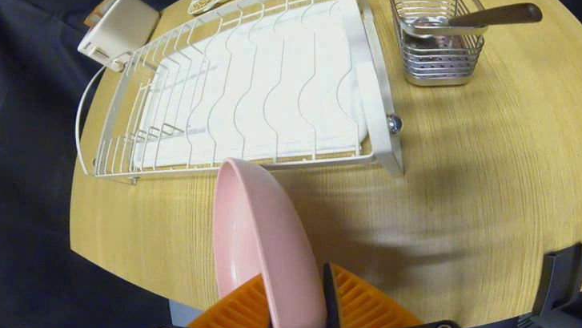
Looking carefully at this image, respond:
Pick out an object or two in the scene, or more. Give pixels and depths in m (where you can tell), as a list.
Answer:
- pale pink round plate (262, 256)
- small silver wire basket (435, 30)
- white wire dish rack (254, 87)
- light wooden round table (503, 183): 0.175 m
- dark brown wooden handle (479, 18): 0.103 m

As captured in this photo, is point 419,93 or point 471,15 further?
point 419,93

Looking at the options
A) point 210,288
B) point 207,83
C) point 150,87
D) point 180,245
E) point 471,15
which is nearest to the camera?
point 471,15

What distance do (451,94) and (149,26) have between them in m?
0.693

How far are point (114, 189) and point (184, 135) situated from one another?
0.217m

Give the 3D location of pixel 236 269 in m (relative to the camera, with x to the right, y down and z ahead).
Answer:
(-0.054, 0.117, 0.232)

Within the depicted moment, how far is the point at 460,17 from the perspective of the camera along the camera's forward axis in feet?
0.409

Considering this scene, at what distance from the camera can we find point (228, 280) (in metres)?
0.229

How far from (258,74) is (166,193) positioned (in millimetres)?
221

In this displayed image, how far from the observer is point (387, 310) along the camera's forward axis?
3.32 inches

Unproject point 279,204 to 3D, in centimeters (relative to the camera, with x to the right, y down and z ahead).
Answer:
(-0.5, 2.0, 11.3)

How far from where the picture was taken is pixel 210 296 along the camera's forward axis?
27.1 cm

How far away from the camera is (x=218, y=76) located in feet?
1.116

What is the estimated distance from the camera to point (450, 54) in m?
0.166

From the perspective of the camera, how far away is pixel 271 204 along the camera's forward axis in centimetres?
11.0

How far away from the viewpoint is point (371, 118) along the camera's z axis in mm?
137

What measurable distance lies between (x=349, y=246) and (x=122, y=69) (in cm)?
67.2

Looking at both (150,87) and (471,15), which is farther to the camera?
(150,87)
